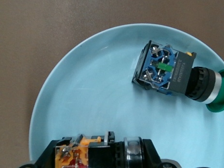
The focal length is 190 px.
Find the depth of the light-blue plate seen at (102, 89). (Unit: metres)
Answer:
The depth is 0.168 m.
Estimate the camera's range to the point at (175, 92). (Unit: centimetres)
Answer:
14.6 cm, roughly.
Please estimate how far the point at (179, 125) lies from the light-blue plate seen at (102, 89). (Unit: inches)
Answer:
Straight line: 3.1 in.
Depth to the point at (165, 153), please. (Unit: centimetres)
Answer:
Estimated at 17.2 cm.
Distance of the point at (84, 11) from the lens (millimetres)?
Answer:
Maybe 172 mm.
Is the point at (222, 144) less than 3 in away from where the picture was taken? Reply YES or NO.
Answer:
NO
